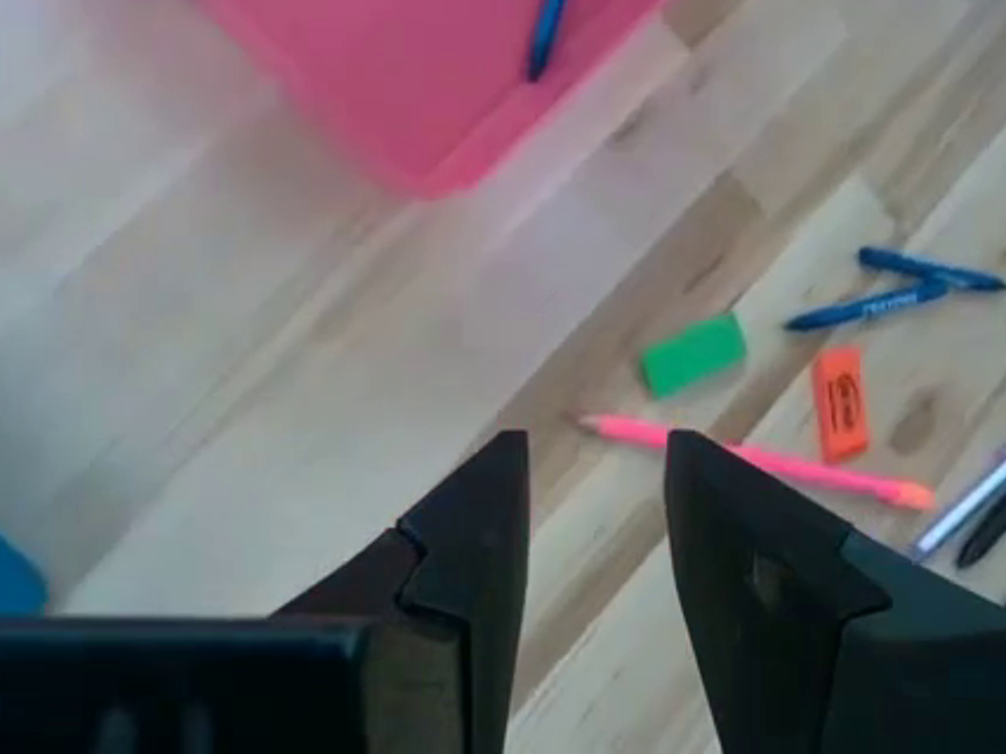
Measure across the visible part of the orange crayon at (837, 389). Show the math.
Actual span ~ 5.1 cm
Endpoints: (831, 346), (847, 461)
Span in pixels = sqrt((847 - 831)**2 + (461 - 346)**2) = 116 px
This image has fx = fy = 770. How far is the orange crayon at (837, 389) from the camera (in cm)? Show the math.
Depth = focal length * actual span / span in pixels = 770 * 5.1 / 116 = 33.9 cm
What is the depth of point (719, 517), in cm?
8.3
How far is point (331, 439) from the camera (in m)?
0.266
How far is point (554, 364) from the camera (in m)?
0.292
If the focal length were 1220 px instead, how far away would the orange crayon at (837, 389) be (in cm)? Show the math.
Depth = focal length * actual span / span in pixels = 1220 * 5.1 / 116 = 53.6 cm
